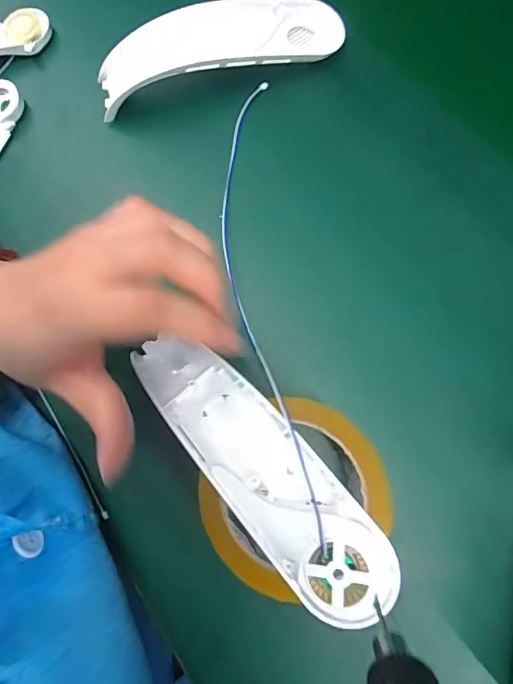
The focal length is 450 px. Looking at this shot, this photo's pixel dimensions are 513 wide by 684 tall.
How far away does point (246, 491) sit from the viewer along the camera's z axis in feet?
0.846

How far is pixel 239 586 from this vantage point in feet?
1.056

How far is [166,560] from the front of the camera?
0.314 m

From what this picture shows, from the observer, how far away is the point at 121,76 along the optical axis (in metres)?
0.331

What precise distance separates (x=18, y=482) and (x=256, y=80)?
330 millimetres

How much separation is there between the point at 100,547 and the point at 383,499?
0.538 feet

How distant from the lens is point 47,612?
0.238 metres

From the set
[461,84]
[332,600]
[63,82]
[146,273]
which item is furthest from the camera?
[461,84]

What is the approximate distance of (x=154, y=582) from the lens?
12.35 inches

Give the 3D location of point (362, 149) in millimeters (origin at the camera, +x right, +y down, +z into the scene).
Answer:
(82, -166, 378)

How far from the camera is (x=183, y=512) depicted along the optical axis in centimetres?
31.6

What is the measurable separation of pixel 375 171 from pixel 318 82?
8.7 centimetres

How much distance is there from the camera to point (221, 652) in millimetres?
316

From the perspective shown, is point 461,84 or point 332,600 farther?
point 461,84

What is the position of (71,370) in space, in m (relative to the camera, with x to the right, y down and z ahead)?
(-0.090, 0.011, 0.204)

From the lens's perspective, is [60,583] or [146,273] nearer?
[146,273]

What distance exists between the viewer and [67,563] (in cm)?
25.9

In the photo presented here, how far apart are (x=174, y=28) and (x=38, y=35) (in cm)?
15.0

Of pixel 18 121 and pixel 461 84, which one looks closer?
pixel 18 121

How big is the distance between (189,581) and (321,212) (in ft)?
0.966

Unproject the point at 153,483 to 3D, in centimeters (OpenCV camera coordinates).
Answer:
(-7.5, 9.1, 31.6)

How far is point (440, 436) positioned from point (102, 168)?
0.343m

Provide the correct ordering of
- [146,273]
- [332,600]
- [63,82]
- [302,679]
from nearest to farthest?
1. [146,273]
2. [332,600]
3. [302,679]
4. [63,82]
